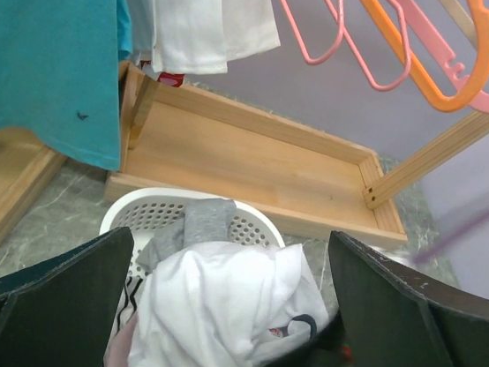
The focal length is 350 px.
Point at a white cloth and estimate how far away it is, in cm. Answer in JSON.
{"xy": [192, 26], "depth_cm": 26.7}
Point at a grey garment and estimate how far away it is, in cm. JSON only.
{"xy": [204, 222], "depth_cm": 39.4}
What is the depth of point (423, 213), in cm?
87.8
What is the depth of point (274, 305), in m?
0.317
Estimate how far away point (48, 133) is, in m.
0.397
